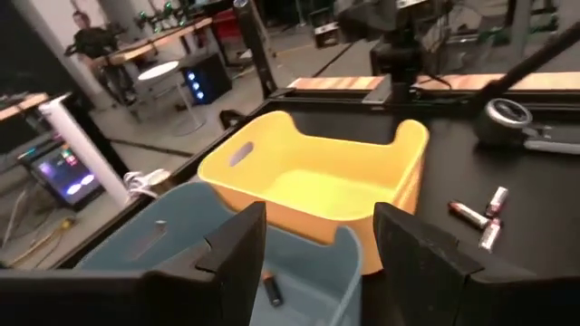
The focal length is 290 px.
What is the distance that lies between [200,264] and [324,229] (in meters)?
0.227

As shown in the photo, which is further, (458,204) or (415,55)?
(415,55)

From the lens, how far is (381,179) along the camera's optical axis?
44.1cm

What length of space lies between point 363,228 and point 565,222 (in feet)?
0.836

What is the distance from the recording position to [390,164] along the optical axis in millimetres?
419

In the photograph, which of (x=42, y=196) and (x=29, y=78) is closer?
(x=42, y=196)

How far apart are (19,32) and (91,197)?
10.102 ft

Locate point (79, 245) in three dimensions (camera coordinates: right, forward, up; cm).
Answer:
(-38.6, 52.5, -14.5)

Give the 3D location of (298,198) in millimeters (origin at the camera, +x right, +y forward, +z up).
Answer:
(10, 480, -53)

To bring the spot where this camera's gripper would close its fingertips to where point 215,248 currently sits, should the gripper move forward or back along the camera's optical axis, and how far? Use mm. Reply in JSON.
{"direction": "back", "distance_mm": 40}

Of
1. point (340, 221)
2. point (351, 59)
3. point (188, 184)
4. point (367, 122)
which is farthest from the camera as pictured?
point (351, 59)

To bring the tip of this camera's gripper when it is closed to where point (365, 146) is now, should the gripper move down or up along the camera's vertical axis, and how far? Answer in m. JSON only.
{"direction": "up", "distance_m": 0.048}

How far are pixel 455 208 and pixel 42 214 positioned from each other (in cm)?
350.2

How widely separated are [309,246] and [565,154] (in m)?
0.403

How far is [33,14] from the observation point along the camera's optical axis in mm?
4073

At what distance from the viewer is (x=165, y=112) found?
14.242ft

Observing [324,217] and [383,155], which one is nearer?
[324,217]

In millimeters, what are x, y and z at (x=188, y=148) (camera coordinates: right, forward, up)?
(-1112, 3117, 191)

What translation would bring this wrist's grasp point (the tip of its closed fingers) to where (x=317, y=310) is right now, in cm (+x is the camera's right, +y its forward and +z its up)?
(1.7, 20.9, -13.8)

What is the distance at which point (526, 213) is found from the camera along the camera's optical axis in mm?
355

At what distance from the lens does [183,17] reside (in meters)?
4.518

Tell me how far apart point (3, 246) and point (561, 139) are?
352.8cm

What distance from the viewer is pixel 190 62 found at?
4029 mm

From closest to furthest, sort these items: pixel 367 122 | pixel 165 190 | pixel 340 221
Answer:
pixel 340 221 < pixel 165 190 < pixel 367 122

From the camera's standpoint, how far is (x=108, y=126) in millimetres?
4587

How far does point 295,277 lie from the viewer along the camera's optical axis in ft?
1.156

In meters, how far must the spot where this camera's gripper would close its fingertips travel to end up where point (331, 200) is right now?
0.354
